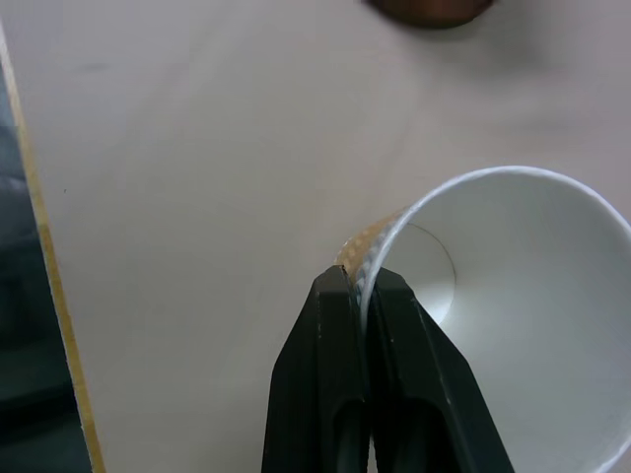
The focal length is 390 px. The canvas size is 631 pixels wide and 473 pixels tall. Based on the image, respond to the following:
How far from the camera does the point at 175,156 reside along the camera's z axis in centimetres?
16.5

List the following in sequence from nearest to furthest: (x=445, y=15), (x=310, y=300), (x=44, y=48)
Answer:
(x=310, y=300) → (x=44, y=48) → (x=445, y=15)

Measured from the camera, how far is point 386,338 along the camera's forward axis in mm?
64

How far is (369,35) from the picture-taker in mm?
187

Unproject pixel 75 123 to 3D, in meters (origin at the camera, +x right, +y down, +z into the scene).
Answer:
(-0.094, -0.045, 0.153)

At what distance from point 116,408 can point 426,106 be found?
19.9cm

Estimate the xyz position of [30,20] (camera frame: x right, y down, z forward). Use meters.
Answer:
(-0.108, -0.083, 0.147)

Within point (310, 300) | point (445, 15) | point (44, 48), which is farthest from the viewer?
point (445, 15)

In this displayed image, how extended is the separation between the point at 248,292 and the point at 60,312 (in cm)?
7.6

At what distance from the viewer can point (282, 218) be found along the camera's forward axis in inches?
7.04

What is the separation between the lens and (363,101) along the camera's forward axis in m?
0.188

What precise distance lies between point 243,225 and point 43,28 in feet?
0.355

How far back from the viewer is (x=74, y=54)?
0.152 m

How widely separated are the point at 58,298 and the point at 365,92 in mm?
163

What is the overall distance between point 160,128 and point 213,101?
0.083 feet

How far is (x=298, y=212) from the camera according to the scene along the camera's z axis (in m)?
0.181

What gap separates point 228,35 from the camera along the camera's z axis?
169 mm

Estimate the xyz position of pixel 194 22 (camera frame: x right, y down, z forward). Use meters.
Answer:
(-0.050, -0.092, 0.165)

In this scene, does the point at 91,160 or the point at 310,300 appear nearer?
the point at 310,300

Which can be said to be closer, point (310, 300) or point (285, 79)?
point (310, 300)

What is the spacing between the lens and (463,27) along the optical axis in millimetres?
201

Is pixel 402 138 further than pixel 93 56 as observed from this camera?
Yes

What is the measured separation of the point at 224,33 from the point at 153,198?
78 millimetres
